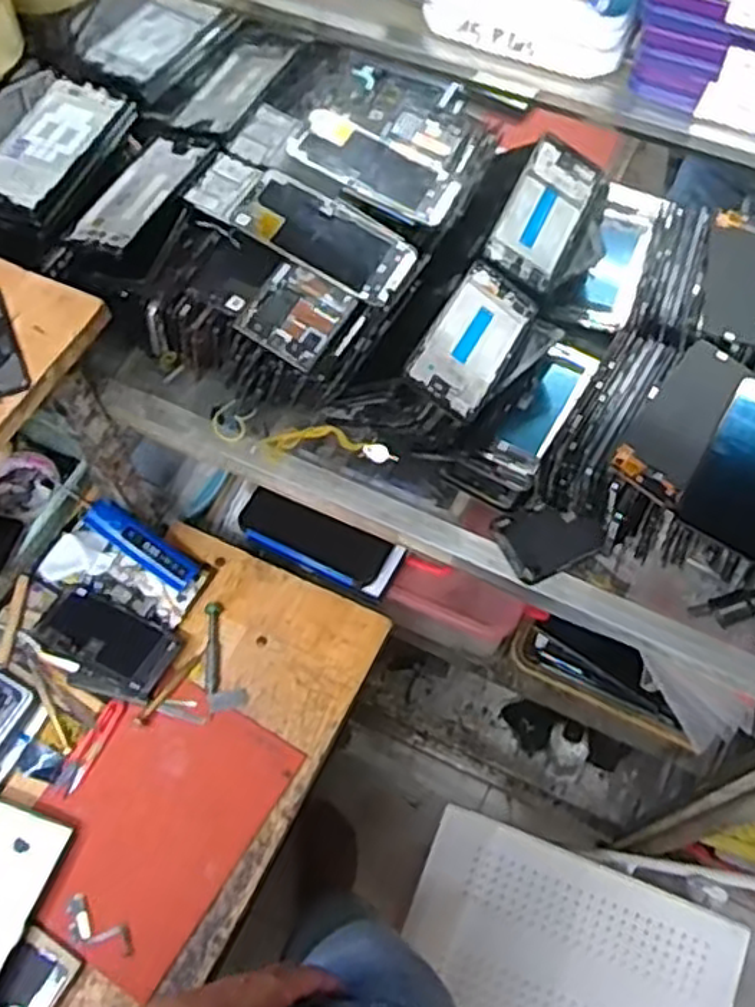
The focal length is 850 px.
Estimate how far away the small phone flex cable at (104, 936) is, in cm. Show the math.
Opposite edges: (67, 908), (132, 954)
Real size parallel to the image plane ≈ 7.3 cm
Size in the image = sqrt((132 - 67)^2 + (954 - 908)^2) = 80 px
Distance = focal length * real size / size in the image = 850 * 7.3 / 80 = 77.6 cm
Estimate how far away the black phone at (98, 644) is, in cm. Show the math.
Opposite edges: (40, 616), (164, 676)
Real size parallel to the image plane ≈ 14.5 cm
Size in the image = sqrt((164 - 40)^2 + (676 - 616)^2) = 138 px
Distance = focal length * real size / size in the image = 850 * 14.5 / 138 = 89.3 cm
